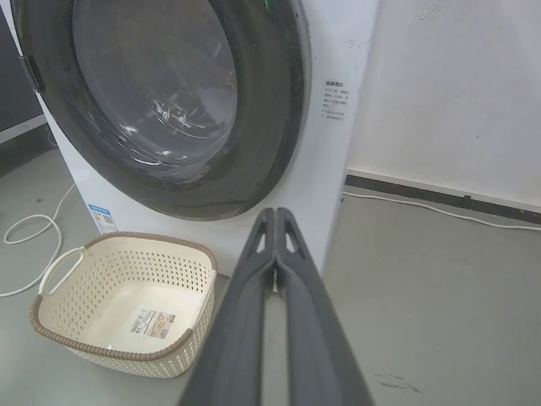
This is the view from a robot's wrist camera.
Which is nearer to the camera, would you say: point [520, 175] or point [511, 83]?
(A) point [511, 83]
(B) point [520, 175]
A
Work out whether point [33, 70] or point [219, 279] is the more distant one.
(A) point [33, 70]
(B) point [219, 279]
B
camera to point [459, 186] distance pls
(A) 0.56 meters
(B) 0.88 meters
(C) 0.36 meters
B
